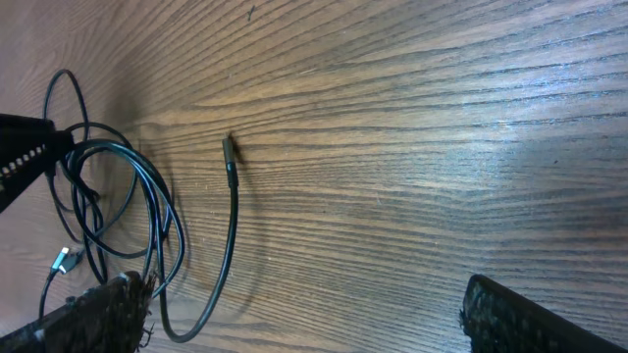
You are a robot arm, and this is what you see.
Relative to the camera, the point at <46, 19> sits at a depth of 42.8cm.
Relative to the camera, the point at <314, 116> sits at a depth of 19.0cm.
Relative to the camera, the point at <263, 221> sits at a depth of 21.7cm.
